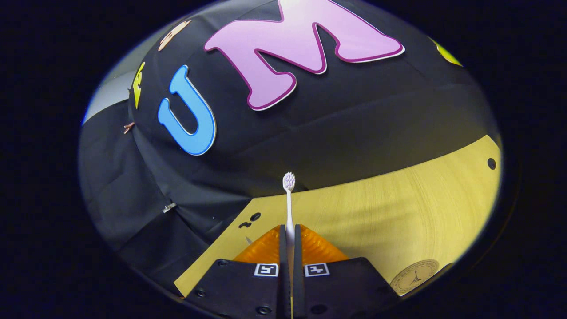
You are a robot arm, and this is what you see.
Prompt: Is the spot at pixel column 336, row 69 more remote from the camera than the spot at pixel column 223, row 137?
(A) Yes
(B) No
Response: B

Prompt: whats closer to the camera the spot at pixel column 315, row 188 or the spot at pixel column 299, row 213
(A) the spot at pixel column 315, row 188
(B) the spot at pixel column 299, row 213
Response: B

Prompt: Give the depth of the spot at pixel column 229, row 73 relative to the camera.
(A) 54.7 centimetres
(B) 24.9 centimetres
Response: B

Prompt: how much behind the spot at pixel column 323, row 119 is the spot at pixel column 204, row 212
(A) 37.4 centimetres
(B) 19.6 centimetres
Response: A

Prompt: Please give distance of the spot at pixel column 315, row 188 from the spot at pixel column 336, row 69.
(A) 39.5 centimetres
(B) 61.1 centimetres
(C) 25.5 centimetres
Response: A

